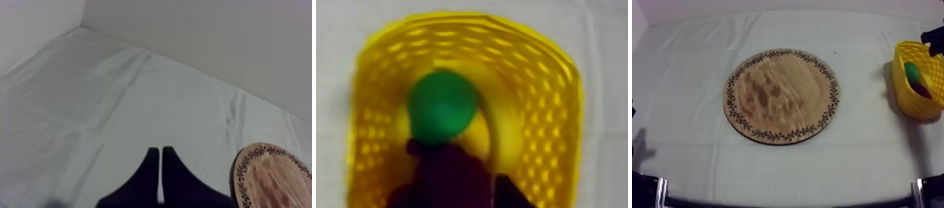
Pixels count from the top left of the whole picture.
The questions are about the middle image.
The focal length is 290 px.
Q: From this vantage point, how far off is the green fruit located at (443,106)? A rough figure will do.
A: Depth: 10 in.
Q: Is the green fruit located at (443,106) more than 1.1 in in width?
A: Yes
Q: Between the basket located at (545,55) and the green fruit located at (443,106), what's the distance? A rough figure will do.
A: Approximately 4 in.
